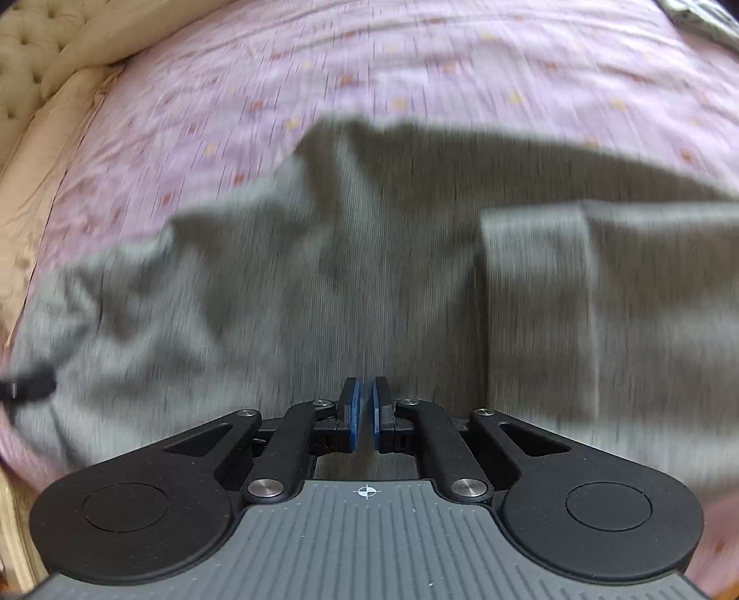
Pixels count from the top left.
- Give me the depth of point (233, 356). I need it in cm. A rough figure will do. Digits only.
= 17
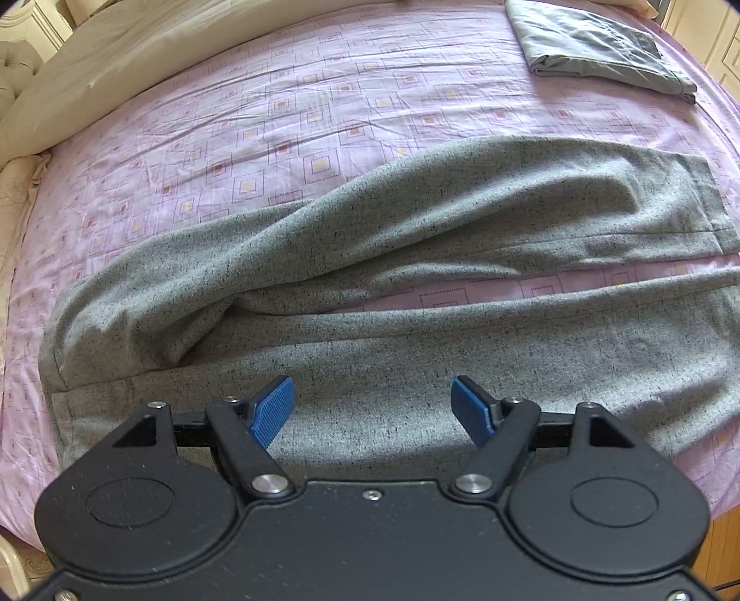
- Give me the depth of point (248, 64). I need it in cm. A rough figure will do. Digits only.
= 44
